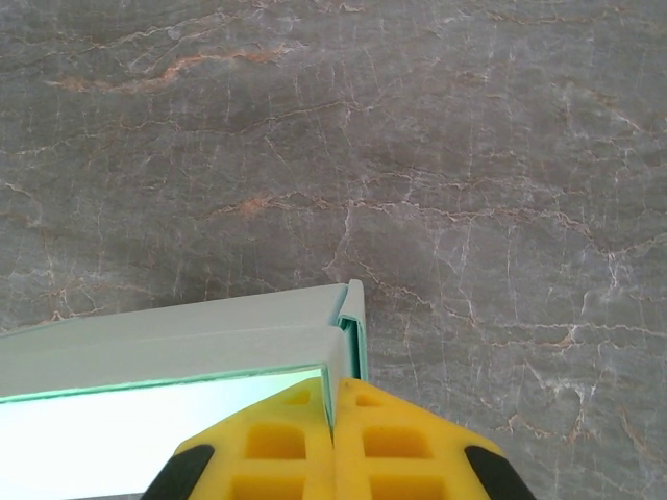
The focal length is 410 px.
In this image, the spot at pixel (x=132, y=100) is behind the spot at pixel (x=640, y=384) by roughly 70 mm.
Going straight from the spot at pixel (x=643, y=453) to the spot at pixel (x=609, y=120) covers 177 mm.
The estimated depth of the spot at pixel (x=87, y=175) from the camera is 277 mm.
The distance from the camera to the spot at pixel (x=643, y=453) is 205 mm.
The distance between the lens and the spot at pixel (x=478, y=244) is 230 mm.
